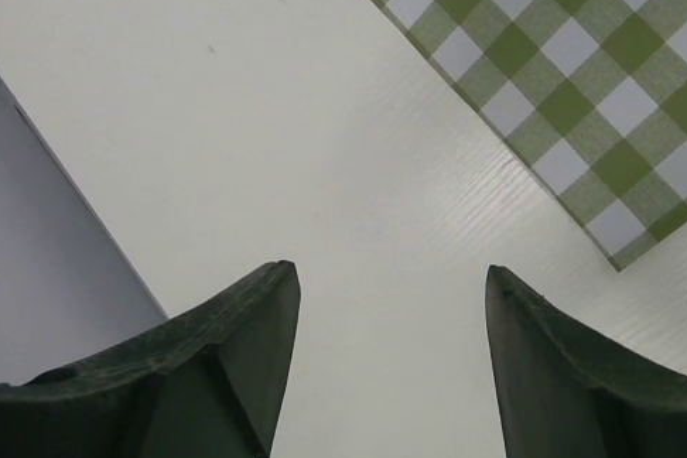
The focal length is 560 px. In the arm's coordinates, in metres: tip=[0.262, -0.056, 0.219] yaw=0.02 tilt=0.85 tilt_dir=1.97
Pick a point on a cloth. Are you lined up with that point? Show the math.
Cloth: at (646, 54)
Where the gripper would land if it went straight down: (536, 203)
Error right in the image ~ 0.060 m
Error up in the image ~ 0.086 m
Image right, in the arm's axes = (cos(yaw), sin(yaw)) = (cos(0.02), sin(0.02)) = (1.000, 0.020)
Image up, in the arm's axes = (-sin(yaw), cos(yaw)) = (-0.020, 1.000)
Move = error right * image right + error up * image up = 0.060 * (1.000, 0.020) + 0.086 * (-0.020, 1.000) = (0.058, 0.087) m
New position = tip + move = (0.262, -0.056) + (0.058, 0.087) = (0.320, 0.031) m
Distance to move = sqrt(0.058**2 + 0.087**2) = 0.105 m
Lined up (within 0.02 m)? 0.105 >= 0.02, so no
